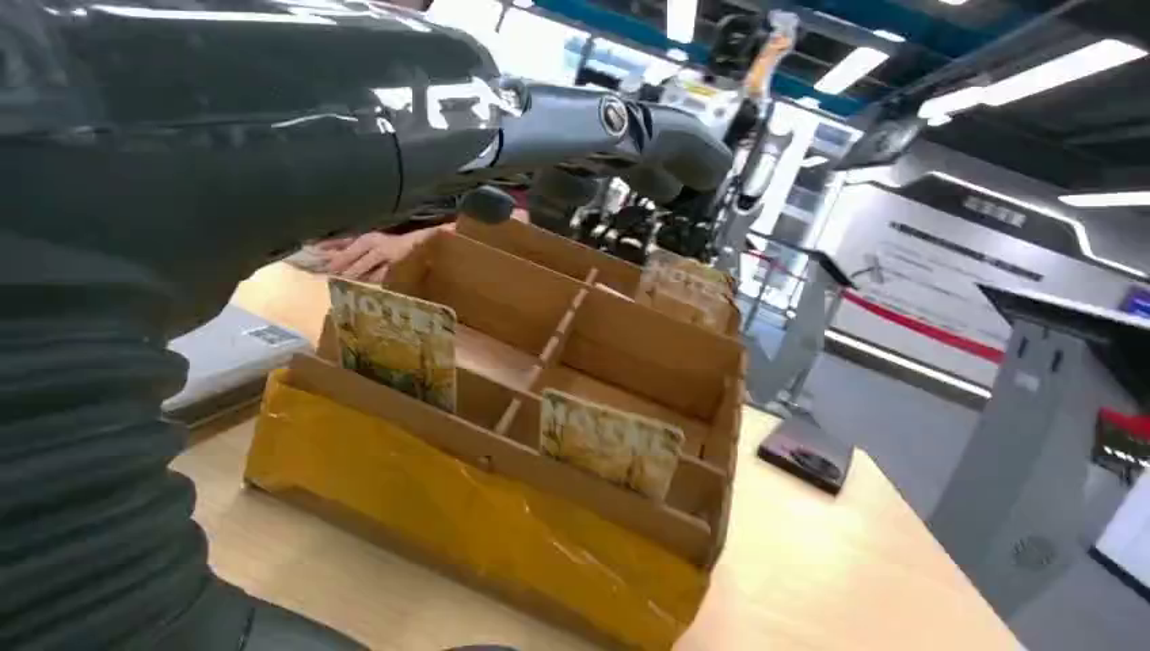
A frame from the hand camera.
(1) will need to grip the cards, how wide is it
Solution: Approx. 5.4 cm.
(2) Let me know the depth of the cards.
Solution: Approx. 23.1 cm.
